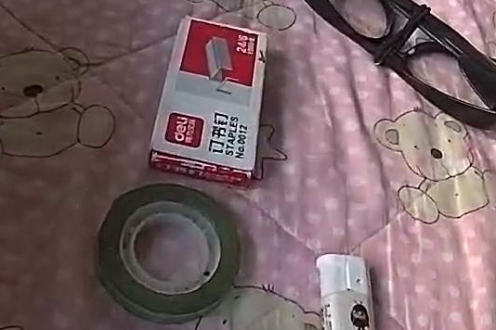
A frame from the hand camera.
A grasp on the green tape roll at 154,297 requires a jaw opening of about 49 mm.
